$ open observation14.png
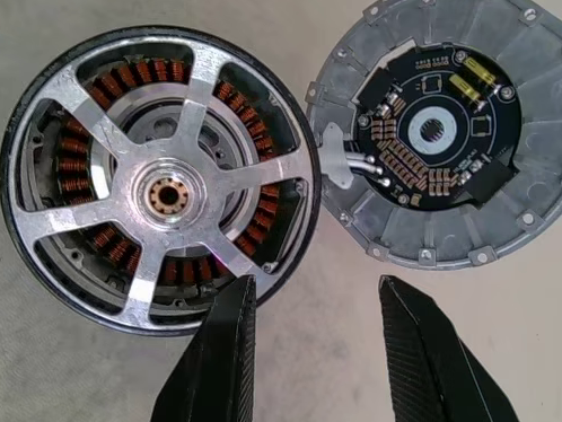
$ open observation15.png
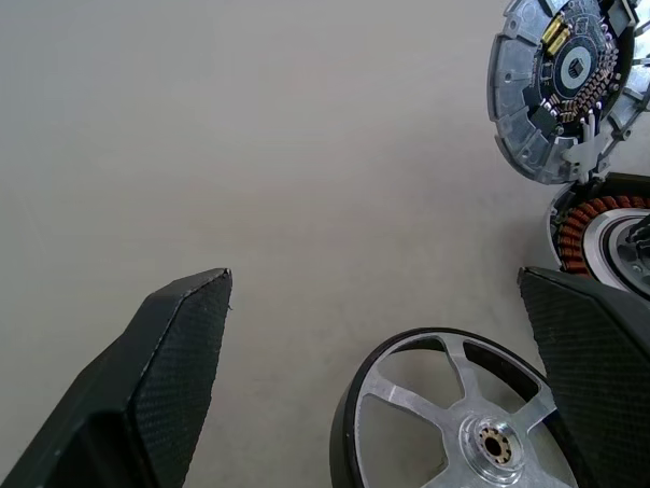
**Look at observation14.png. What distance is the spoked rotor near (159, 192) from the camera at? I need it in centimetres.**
11.6

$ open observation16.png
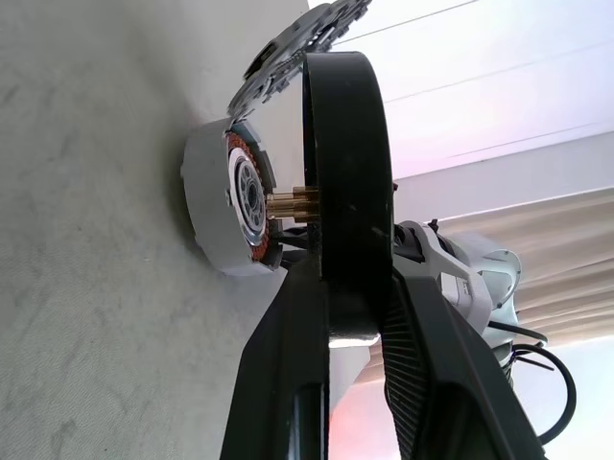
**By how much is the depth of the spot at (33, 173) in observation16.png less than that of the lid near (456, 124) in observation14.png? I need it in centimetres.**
3.2

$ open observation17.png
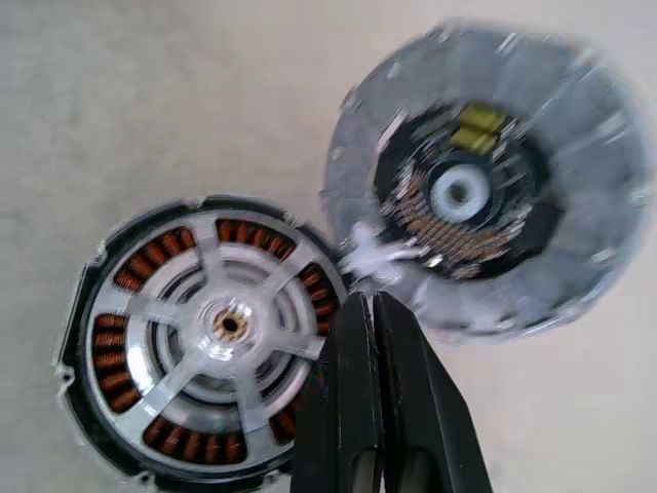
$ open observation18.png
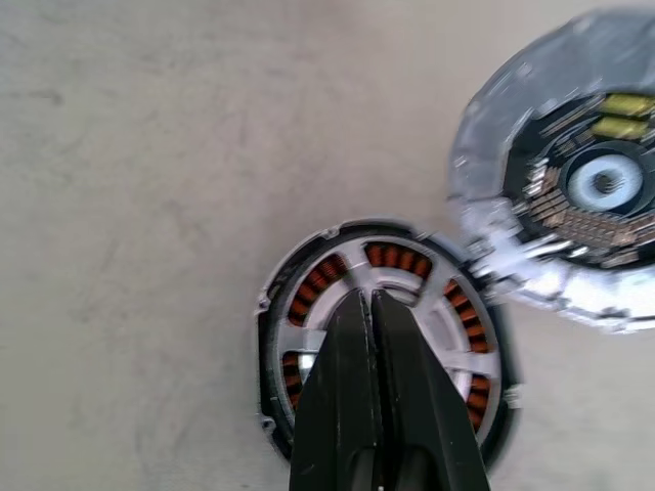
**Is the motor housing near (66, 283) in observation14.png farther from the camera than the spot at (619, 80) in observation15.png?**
No.

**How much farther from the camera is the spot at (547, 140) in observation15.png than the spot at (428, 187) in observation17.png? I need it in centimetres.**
3.5

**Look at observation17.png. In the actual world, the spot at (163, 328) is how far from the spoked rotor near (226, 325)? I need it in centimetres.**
1.7

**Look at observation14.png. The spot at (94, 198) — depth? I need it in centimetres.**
12.3

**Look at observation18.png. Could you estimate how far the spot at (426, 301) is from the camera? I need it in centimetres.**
11.7

